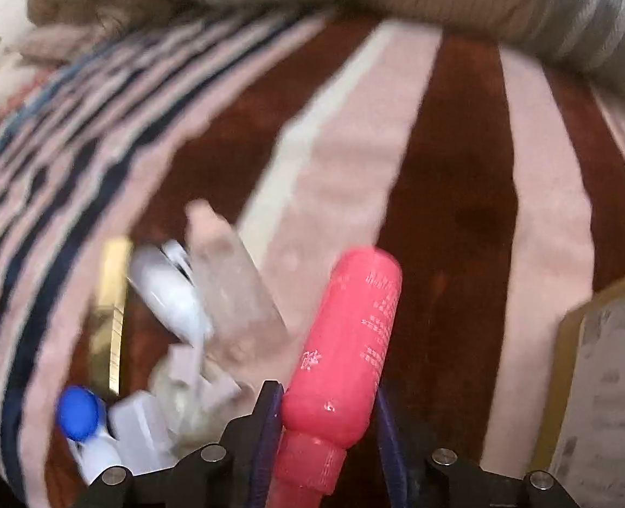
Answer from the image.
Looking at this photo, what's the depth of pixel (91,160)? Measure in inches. 9.8 inches
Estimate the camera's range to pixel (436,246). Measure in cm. 16.4 centimeters
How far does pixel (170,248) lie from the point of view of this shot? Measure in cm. 17.9 centimeters
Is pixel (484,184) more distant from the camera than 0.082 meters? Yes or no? Yes
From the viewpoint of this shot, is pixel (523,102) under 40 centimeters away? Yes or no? Yes
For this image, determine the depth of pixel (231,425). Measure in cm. 8.6 centimeters
